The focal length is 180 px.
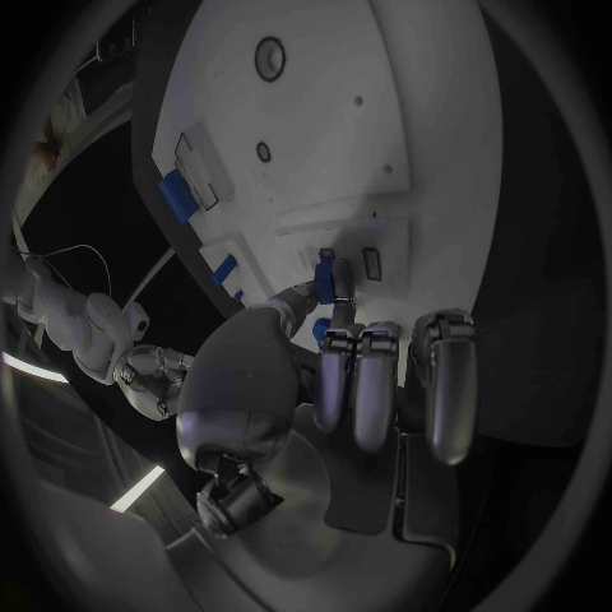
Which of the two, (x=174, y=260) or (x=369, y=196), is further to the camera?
(x=174, y=260)

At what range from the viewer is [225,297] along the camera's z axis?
49.3 centimetres

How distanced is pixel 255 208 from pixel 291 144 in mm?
80

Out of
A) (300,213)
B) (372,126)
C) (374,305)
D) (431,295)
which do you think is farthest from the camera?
(374,305)

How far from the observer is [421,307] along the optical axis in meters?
0.13

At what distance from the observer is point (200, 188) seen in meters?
0.15

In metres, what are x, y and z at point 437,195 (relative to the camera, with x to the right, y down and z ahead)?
(0.070, -0.048, 0.071)

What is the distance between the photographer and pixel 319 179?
0.10 metres

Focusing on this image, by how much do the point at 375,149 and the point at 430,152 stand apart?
1.12 inches

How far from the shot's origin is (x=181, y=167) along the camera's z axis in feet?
0.48

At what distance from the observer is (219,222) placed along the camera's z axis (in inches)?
8.32

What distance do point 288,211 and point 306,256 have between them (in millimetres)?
38

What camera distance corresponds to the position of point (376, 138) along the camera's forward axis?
0.07 m

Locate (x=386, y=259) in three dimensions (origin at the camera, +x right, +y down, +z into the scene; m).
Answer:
(0.053, -0.025, 0.109)

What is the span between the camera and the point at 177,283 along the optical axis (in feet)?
3.96

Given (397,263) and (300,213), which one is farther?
(300,213)

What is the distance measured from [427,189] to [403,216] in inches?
0.83

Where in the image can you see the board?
(383, 115)
